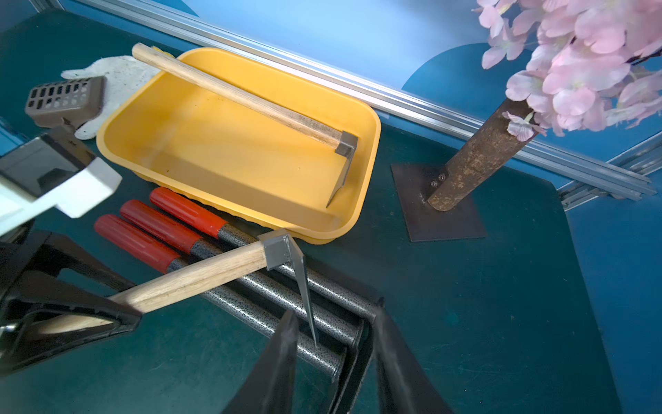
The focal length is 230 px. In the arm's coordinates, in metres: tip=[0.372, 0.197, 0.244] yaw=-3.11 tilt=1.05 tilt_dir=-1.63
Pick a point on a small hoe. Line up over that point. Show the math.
Small hoe: at (215, 270)
Going straight down, the gripper lands at: (306, 350)
Offset right in the picture: about -0.088 m
Offset up in the picture: about 0.049 m
Picture right, in the arm's axes = (cos(yaw), sin(yaw)) = (cos(-3.11), sin(-3.11)) = (-1.000, -0.032)
Picture up, in the arm's axes = (-sin(yaw), cos(yaw)) = (0.032, -1.000)
Move = offset right * picture right + offset up * picture up = -0.088 * (-1.000, -0.032) + 0.049 * (0.032, -1.000) = (0.090, -0.046) m
Goal = tip + move = (0.372, 0.197) + (0.090, -0.046) = (0.462, 0.151) m
Length of the move = sqrt(0.090^2 + (-0.046)^2) = 0.101 m
Already lined up (within 0.02 m)? 0.101 >= 0.02, so no
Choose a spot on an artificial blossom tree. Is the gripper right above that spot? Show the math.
Artificial blossom tree: at (476, 161)
Going straight down, the gripper lands at: (306, 350)
Offset right in the picture: about 0.202 m
Offset up in the picture: about 0.198 m
Picture right, in the arm's axes = (cos(yaw), sin(yaw)) = (cos(-3.11), sin(-3.11)) = (-1.000, -0.032)
Picture up, in the arm's axes = (-sin(yaw), cos(yaw)) = (0.032, -1.000)
Move = offset right * picture right + offset up * picture up = 0.202 * (-1.000, -0.032) + 0.198 * (0.032, -1.000) = (-0.196, -0.204) m
Goal = tip + move = (0.372, 0.197) + (-0.196, -0.204) = (0.176, -0.007) m
Length of the move = sqrt((-0.196)^2 + (-0.204)^2) = 0.283 m
Lined up (within 0.02 m)? 0.283 >= 0.02, so no
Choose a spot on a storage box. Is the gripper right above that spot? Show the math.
Storage box: at (221, 157)
Going straight down, the gripper lands at: (306, 350)
Offset right in the picture: about -0.162 m
Offset up in the picture: about 0.260 m
Picture right, in the arm's axes = (cos(yaw), sin(yaw)) = (cos(-3.11), sin(-3.11)) = (-1.000, -0.032)
Picture up, in the arm's axes = (-sin(yaw), cos(yaw)) = (0.032, -1.000)
Move = offset right * picture right + offset up * picture up = -0.162 * (-1.000, -0.032) + 0.260 * (0.032, -1.000) = (0.170, -0.255) m
Goal = tip + move = (0.372, 0.197) + (0.170, -0.255) = (0.542, -0.058) m
Length of the move = sqrt(0.170^2 + (-0.255)^2) = 0.306 m
Lined up (within 0.02 m)? 0.306 >= 0.02, so no
